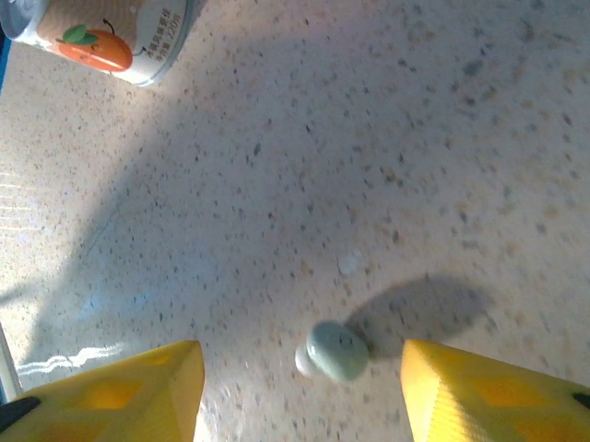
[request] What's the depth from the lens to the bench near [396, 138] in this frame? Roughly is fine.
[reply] The distance between the lens and the bench near [396, 138] is 12 centimetres.
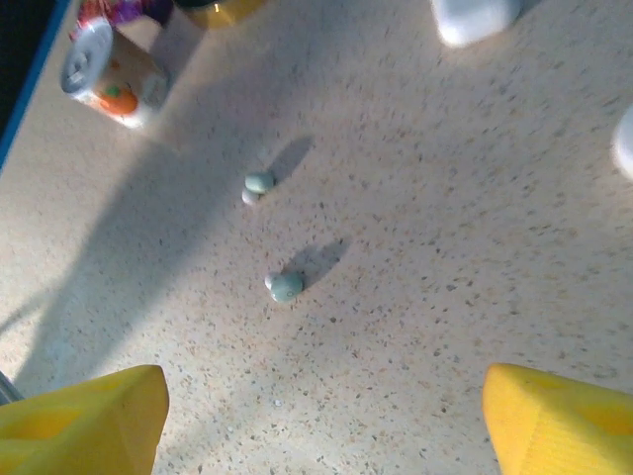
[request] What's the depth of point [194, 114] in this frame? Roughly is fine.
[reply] The distance between the lens and point [194, 114] is 35 centimetres.
